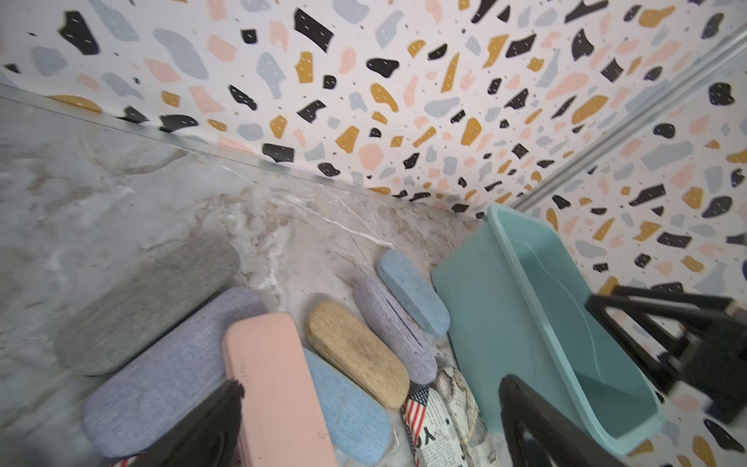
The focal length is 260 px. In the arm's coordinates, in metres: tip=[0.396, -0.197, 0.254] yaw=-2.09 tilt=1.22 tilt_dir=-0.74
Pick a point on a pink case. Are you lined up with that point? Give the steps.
Pink case: pixel (284, 436)
Spot straight below the gripper: (259, 436)
Offset right in the picture ≈ 0.021 m
Offset up in the picture ≈ 0.001 m
Picture right, in the arm's axes = (cos(yaw), sin(yaw)) = (cos(-2.09), sin(-2.09)) = (-0.496, -0.868)
Picture up, in the arm's axes = (-sin(yaw), cos(yaw)) = (0.868, -0.496)
Move = offset right × picture right + offset up × picture up = 0.021 × (-0.496, -0.868) + 0.001 × (0.868, -0.496) = (-0.010, -0.019) m
Target = tip + move = (0.396, -0.197) + (-0.010, -0.019) = (0.386, -0.216) m
Length of the move = √((-0.010)² + (-0.019)²) = 0.021 m
Lined up (within 0.02 m)? 0.021 ≥ 0.02, so no
